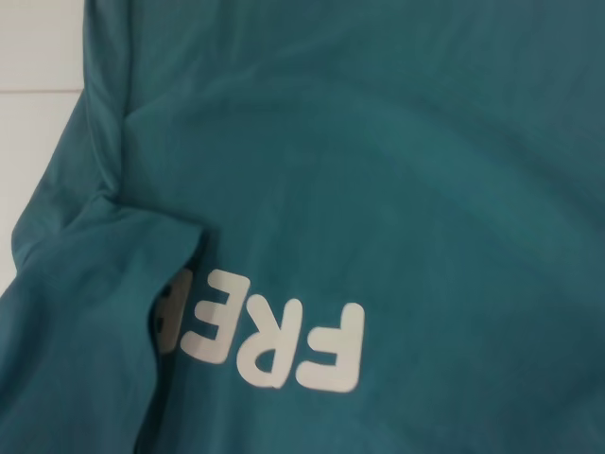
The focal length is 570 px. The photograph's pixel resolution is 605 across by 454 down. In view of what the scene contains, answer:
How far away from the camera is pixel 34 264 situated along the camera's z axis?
0.400 m

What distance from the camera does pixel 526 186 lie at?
0.999 feet

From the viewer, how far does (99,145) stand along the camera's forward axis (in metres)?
0.428

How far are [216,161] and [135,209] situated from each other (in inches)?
2.59

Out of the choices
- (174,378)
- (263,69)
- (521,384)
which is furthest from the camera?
(263,69)

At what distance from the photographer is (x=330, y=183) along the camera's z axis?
13.71 inches

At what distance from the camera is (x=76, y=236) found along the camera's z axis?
40.2cm

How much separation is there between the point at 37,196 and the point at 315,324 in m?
0.244

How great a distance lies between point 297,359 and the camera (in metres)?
0.315

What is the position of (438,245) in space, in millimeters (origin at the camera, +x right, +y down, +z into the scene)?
(70, 9, 309)

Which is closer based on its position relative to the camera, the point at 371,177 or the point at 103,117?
the point at 371,177

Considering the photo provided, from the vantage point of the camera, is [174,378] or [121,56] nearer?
[174,378]

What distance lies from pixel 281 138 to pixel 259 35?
0.300 ft

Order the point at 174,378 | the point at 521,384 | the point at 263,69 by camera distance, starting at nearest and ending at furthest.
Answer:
the point at 521,384
the point at 174,378
the point at 263,69

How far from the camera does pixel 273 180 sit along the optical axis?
36.5cm

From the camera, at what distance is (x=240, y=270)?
0.349 meters

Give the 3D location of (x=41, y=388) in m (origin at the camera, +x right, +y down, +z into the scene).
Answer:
(-0.168, 0.100, 0.364)

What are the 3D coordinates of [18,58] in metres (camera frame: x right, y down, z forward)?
(-0.255, -0.151, 0.510)

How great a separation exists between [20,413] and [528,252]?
31.9cm

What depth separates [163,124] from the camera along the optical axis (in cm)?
41.6

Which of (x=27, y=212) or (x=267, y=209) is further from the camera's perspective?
(x=27, y=212)

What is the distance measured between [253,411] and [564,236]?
7.30 inches

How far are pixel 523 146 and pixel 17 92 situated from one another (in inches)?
16.28
